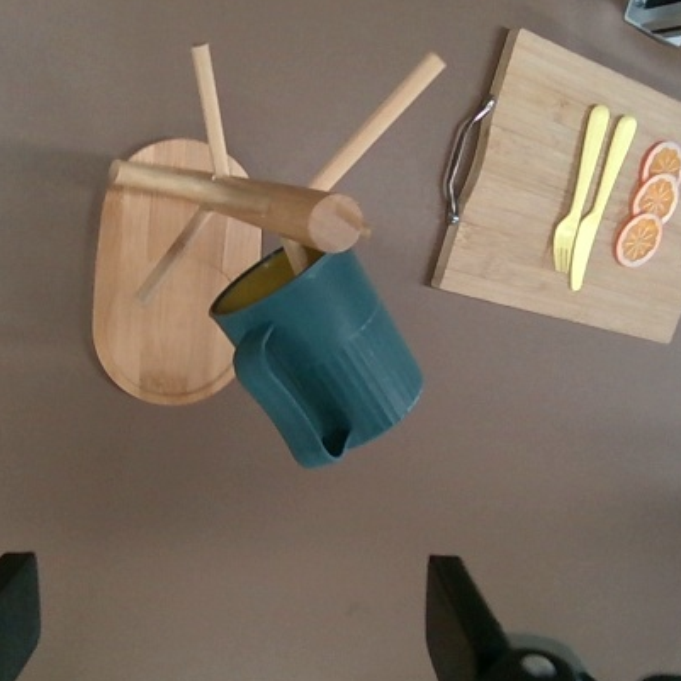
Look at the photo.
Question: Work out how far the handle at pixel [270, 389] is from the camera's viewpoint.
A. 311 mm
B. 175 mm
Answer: A

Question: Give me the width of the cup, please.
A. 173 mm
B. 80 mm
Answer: B

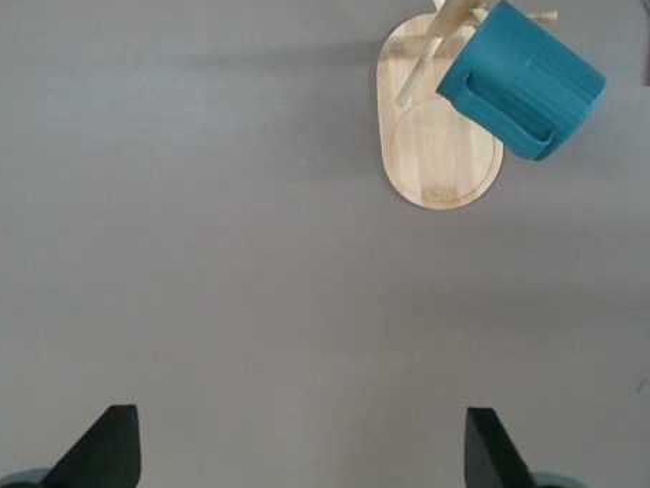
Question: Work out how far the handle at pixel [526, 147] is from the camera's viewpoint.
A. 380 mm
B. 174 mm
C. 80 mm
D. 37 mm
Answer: A

